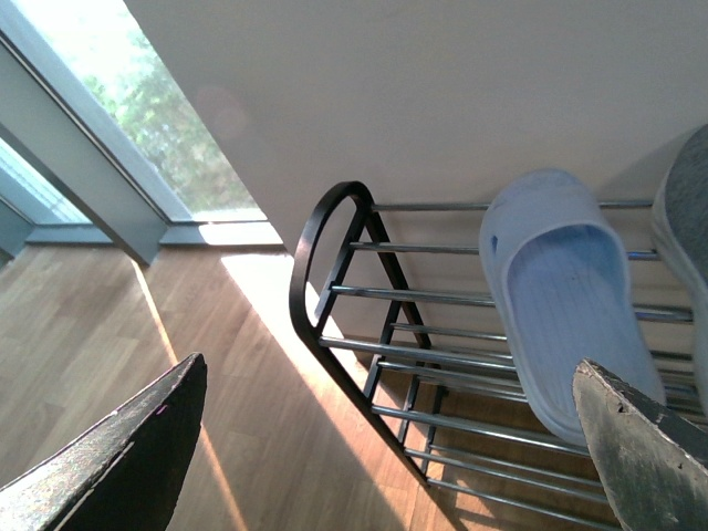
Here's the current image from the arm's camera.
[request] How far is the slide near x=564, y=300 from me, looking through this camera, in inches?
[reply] 12.5 in
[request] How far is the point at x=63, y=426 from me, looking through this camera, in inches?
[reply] 45.0 in
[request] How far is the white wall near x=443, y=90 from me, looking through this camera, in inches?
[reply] 14.5 in
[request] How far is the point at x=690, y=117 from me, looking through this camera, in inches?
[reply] 12.7 in
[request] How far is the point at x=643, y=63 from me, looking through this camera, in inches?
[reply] 11.9 in
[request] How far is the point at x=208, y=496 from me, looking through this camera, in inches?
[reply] 34.9 in
